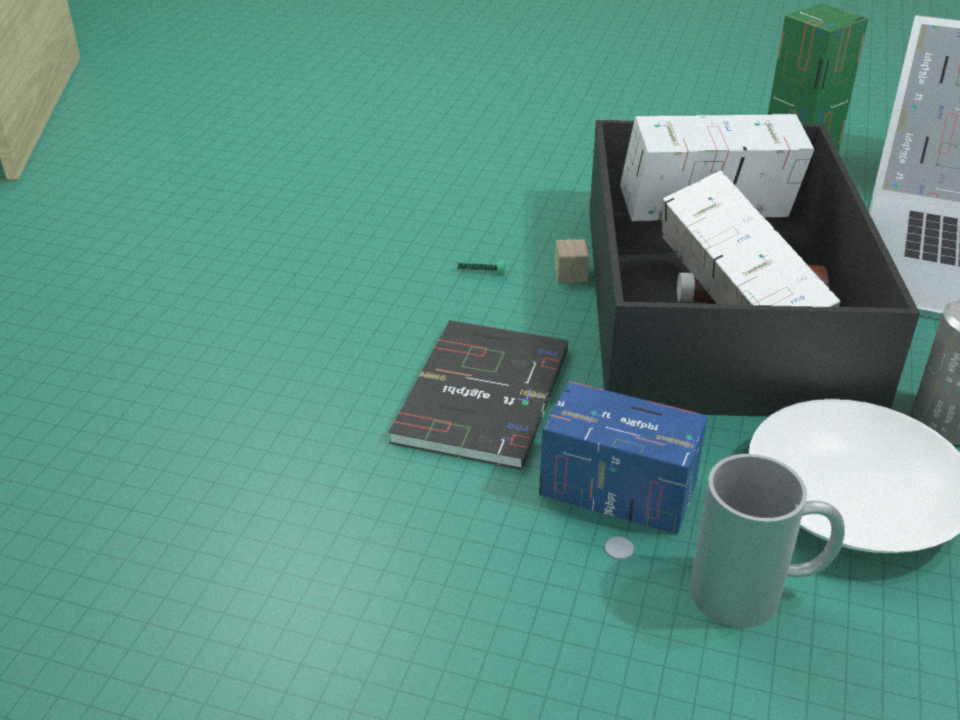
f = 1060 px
I'd like the distance from the camera to the point at [899, 185].
50.8 inches
Depth comparison between the point at [894, 514] and the box at [818, 66]: which is farther?
the box at [818, 66]
Could you estimate how far the coin at [619, 548] is from the camera?
33.6 inches
For the bowl at [868, 472] and the mug at [754, 546], which is farther from the camera?
the bowl
Is the point at [633, 260] in front of the point at [505, 639], as seen from the camera? Answer yes or no.
no
What's the distance to the point at [814, 195] from the camera position?
48.0 inches
Could you tell me how far apart the point at [878, 129] and the box at [818, 66] really are?
10.5 inches
In the actual world, the mug at [754, 546] is how far from the coin at [619, 548]?
5.5 inches
